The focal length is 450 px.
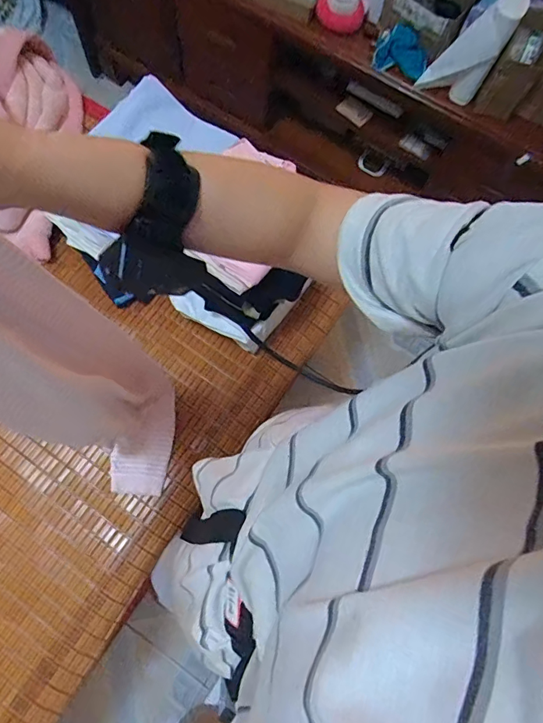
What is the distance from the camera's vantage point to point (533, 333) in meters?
0.213

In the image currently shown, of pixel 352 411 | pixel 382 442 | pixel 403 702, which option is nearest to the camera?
pixel 403 702

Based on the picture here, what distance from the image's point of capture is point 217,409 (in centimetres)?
90.3

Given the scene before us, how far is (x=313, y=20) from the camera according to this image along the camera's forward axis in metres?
1.139

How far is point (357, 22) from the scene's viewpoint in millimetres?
1087

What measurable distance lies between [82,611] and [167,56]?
5.509 feet

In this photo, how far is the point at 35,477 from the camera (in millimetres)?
827

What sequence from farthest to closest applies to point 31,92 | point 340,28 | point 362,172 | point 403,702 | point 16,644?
1. point 362,172
2. point 340,28
3. point 31,92
4. point 16,644
5. point 403,702

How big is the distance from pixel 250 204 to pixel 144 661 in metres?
1.294

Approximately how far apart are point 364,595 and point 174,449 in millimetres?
696

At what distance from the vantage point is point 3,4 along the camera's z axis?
1748mm

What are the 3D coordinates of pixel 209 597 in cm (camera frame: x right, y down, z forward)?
(-6.2, 23.3, 44.0)

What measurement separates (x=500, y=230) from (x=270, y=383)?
70.3 centimetres

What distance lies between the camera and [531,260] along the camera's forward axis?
227 millimetres

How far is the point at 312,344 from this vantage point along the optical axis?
3.160 ft

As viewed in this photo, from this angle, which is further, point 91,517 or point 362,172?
point 362,172

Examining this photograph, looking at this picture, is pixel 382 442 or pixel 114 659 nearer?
pixel 382 442

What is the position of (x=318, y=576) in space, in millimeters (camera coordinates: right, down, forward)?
(27, 128, 269)

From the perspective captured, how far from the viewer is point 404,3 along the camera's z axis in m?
1.059

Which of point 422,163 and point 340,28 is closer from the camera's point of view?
point 340,28

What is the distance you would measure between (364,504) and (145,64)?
6.182 feet

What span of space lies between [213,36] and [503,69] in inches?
32.59

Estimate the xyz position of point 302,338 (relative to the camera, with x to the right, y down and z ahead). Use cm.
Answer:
(6.3, -4.6, 96.0)
